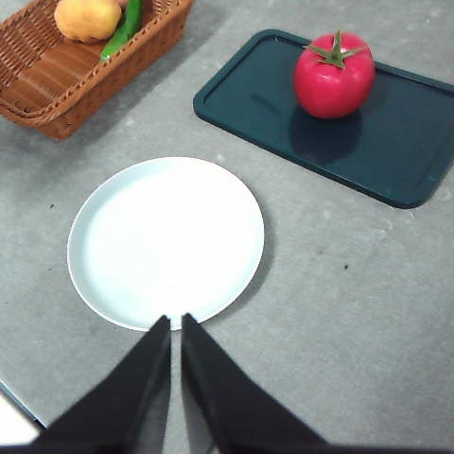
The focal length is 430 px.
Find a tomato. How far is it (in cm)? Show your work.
Pixel: (334, 77)
Opposite edges: (334, 33), (334, 118)
Span in pixels = 118 - 33 = 85 px
Physical span ~ 8.1 cm
Distance from the camera = focal length * physical span / span in pixels = 430 * 8.1 / 85 = 41.0 cm
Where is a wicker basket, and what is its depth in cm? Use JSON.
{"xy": [26, 85], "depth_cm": 57.0}
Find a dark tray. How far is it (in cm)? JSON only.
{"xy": [393, 161], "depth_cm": 40.8}
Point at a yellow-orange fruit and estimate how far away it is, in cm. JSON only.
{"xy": [88, 17], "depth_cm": 52.2}
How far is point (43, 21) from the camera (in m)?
0.572
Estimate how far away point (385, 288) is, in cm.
35.4
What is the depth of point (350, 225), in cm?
38.8
